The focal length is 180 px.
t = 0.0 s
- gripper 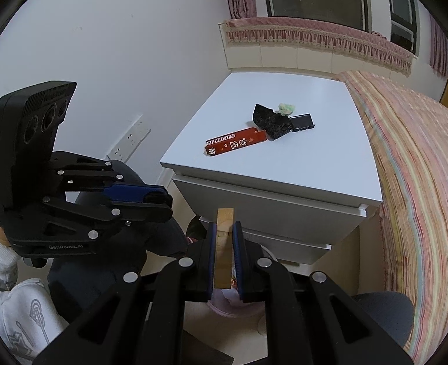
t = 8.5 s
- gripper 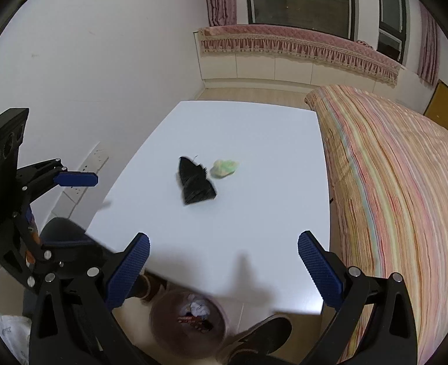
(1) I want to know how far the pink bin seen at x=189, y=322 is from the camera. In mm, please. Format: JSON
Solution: {"result_mm": 471}
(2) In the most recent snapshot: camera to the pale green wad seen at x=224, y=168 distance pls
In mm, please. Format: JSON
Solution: {"result_mm": 250}
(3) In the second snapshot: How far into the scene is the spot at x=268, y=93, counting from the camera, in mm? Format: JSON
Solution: {"result_mm": 1431}
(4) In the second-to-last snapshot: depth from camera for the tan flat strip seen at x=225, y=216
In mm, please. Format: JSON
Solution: {"result_mm": 133}
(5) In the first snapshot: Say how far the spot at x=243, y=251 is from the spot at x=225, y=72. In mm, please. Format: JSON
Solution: {"result_mm": 1809}
